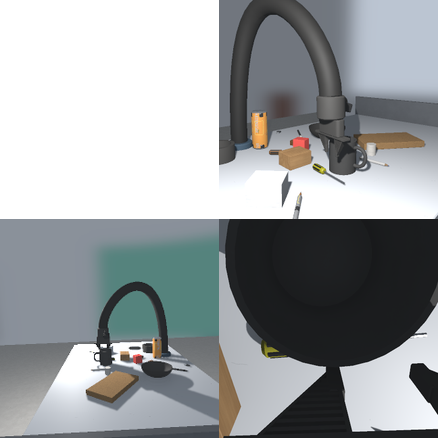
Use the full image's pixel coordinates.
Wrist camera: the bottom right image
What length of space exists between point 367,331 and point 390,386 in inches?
4.47

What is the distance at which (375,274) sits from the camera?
0.464ft

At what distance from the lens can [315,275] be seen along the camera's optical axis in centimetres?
15.4

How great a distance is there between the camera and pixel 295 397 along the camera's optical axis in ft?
0.632

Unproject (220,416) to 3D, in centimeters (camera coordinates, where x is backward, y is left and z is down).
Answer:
(-15.2, 7.7, 6.3)

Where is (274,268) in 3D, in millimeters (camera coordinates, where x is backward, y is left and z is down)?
(-149, 38, -42)

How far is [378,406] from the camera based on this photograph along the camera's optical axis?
0.204m

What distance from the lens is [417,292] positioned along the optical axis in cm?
8.9

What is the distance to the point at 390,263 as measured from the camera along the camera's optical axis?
0.395ft

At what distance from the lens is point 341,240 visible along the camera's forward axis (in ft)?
0.484

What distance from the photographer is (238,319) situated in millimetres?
163

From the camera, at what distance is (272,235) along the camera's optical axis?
130mm

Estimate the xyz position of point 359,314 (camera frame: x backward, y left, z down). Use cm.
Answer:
(-12.4, -1.8, -0.8)
